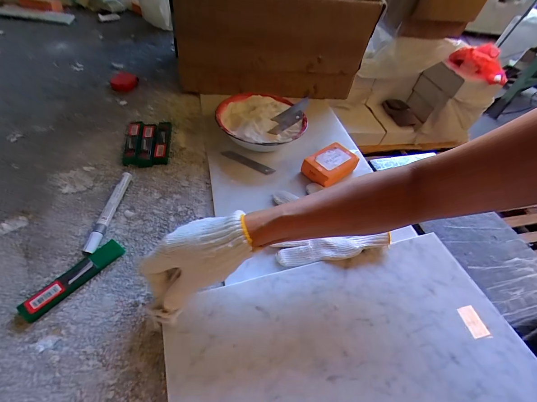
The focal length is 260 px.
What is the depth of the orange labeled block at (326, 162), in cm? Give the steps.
Edge pixels: (307, 178), (353, 153)
Physical span ≈ 9.2 cm
Apparent span = √((353 - 307)² + (178 - 153)²) = 52 px
Distance from the camera = focal length · physical span / apparent span = 260 · 9.2 / 52 = 46.0 cm
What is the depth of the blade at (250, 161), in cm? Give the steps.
Edge pixels: (222, 151), (272, 173)
Physical span ≈ 9.6 cm
Apparent span = √((272 - 222)² + (173 - 151)²) = 55 px
Distance from the camera = focal length · physical span / apparent span = 260 · 9.6 / 55 = 45.4 cm
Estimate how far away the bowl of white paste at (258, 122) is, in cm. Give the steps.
Edge pixels: (216, 121), (307, 123)
Physical span ≈ 17.2 cm
Apparent span = √((307 - 216)² + (123 - 121)²) = 91 px
Distance from the camera = focal length · physical span / apparent span = 260 · 17.2 / 91 = 49.1 cm
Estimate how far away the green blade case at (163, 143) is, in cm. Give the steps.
Edge pixels: (164, 121), (160, 164)
Physical span ≈ 8.0 cm
Apparent span = √((164 - 160)² + (164 - 121)²) = 43 px
Distance from the camera = focal length · physical span / apparent span = 260 · 8.0 / 43 = 48.4 cm
